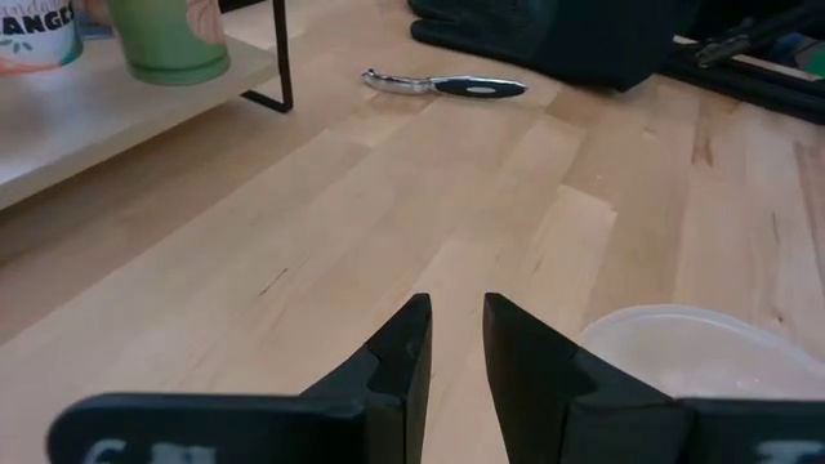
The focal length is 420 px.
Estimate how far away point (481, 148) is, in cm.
35.3
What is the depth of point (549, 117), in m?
0.405
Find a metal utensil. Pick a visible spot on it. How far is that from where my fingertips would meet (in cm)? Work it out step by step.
Where the fingertips would meet: pixel (455, 309), depth ≈ 11.0 cm
Metal utensil: pixel (465, 85), depth ≈ 40.1 cm
Forward = object depth − fingertip depth = 40.1 − 11.0 = 29.1 cm
Right of the fingertips ≈ 3.8 cm
Down from the fingertips ≈ -16.5 cm
Total distance = √(forward² + right² + down²) = √(29.1² + 3.8² + (-16.5)²) = 33.7 cm
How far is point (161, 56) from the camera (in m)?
0.264
